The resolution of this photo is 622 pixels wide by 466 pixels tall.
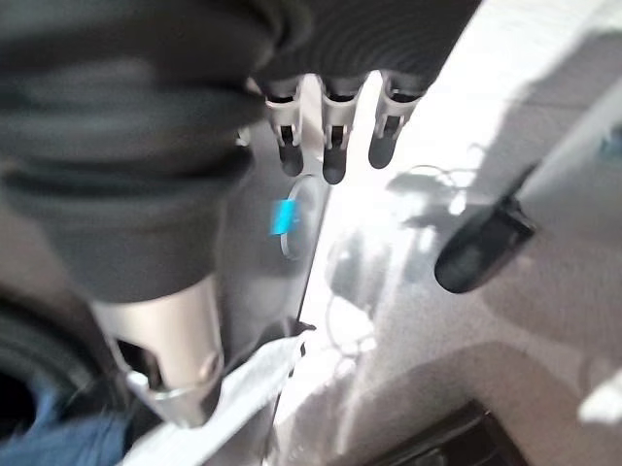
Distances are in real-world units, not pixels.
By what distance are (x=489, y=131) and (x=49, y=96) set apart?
51.6 centimetres

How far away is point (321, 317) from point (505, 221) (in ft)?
0.99

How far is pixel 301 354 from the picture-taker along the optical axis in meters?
0.54

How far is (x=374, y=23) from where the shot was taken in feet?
0.21

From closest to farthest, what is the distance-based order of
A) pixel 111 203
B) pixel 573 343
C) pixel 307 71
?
pixel 111 203 < pixel 307 71 < pixel 573 343

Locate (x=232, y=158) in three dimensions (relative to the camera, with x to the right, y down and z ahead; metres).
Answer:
(-0.013, -0.018, 0.062)

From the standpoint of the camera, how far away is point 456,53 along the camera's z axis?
446 millimetres

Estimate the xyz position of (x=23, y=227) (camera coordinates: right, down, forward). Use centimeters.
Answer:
(-14.1, -1.0, 15.8)

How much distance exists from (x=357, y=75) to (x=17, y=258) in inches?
7.53

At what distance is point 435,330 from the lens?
1.494 ft

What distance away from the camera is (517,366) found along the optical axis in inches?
16.32

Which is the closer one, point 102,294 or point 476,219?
point 102,294

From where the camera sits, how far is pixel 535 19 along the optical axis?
0.41 metres

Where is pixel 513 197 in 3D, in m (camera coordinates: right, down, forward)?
(0.290, -0.067, 0.411)

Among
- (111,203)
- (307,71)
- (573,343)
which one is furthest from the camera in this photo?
(573,343)

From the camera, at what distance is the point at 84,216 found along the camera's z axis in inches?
2.06

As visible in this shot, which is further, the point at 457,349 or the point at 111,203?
the point at 457,349

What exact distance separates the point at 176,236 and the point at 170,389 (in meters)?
0.05

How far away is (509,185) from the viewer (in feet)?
1.39

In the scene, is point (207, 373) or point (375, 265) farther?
point (375, 265)

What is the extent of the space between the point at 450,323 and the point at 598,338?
168mm

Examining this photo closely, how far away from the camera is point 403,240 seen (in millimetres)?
474

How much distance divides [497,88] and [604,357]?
379 mm
